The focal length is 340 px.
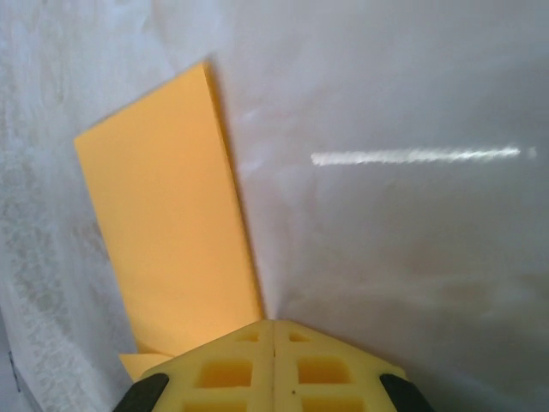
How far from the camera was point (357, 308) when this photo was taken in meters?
0.078

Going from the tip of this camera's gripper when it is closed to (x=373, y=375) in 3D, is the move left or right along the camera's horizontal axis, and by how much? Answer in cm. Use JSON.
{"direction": "right", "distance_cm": 1.8}

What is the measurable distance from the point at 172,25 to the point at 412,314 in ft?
0.339

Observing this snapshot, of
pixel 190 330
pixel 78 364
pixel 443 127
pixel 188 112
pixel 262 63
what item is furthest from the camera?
pixel 78 364

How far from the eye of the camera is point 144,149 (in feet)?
0.407

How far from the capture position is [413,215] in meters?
0.065

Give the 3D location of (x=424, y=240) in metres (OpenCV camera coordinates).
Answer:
(0.029, 0.006, 0.065)

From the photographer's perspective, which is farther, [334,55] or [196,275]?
[196,275]

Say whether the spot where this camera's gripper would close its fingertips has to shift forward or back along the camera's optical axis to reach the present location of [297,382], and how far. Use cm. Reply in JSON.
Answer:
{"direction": "back", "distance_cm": 3.2}

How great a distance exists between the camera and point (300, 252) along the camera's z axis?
3.39 inches

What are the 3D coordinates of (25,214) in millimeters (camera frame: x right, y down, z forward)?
(-207, 4, 277)

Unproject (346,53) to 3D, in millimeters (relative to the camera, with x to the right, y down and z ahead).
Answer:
(14, -32, 68)

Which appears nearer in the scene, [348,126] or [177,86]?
[348,126]

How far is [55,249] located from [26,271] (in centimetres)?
12.9

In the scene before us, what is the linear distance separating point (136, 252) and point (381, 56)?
0.124 metres

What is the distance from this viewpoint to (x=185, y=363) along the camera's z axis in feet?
0.221

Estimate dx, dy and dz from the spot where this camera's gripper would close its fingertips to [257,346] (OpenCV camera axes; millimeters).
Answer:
(-4, -5, -19)

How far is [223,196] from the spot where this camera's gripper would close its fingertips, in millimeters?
43

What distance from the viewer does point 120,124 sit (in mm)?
131

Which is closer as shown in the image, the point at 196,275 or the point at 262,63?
the point at 262,63

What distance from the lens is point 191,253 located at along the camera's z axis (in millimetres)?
117

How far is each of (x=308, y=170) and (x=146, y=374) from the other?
5.4 cm

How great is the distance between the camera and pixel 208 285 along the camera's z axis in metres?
0.114

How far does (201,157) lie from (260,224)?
0.029m

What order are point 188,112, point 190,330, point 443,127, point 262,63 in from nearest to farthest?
point 443,127
point 262,63
point 188,112
point 190,330

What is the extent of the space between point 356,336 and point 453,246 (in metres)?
0.032

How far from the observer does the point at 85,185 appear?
17.3 cm
